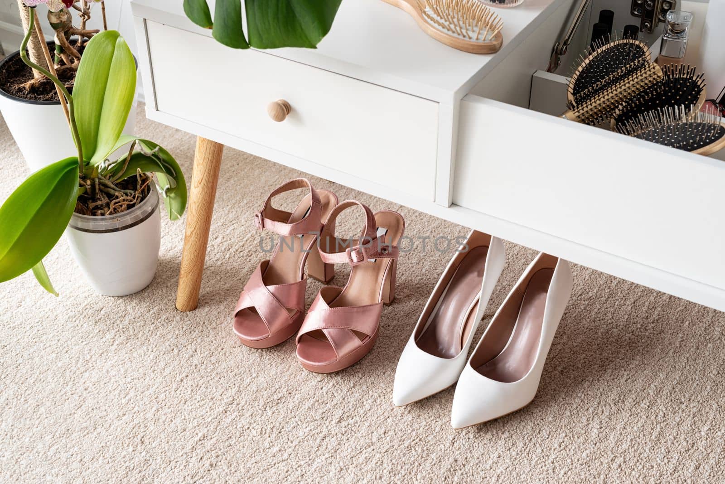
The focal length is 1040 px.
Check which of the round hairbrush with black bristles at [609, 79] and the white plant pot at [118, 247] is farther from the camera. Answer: white plant pot
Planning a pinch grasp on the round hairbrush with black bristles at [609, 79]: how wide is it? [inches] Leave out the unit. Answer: 2.3
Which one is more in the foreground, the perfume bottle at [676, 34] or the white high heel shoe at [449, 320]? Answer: perfume bottle
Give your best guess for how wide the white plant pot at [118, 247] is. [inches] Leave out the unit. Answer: 4.5
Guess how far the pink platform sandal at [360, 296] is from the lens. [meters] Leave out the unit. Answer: 1.202
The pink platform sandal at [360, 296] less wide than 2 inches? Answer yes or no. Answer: No.
